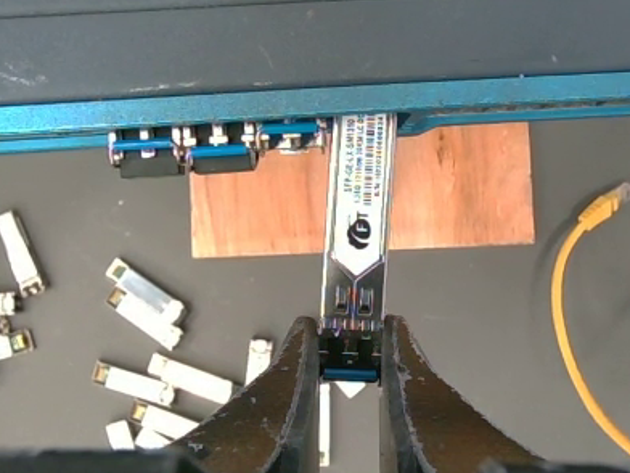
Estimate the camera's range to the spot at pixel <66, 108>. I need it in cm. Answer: 11.8
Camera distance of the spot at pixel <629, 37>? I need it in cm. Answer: 11.6
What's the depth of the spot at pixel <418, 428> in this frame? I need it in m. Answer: 0.084
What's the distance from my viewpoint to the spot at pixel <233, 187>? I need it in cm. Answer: 41.2
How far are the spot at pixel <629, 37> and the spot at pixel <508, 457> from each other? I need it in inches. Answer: 3.4
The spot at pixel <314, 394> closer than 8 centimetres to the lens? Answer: no
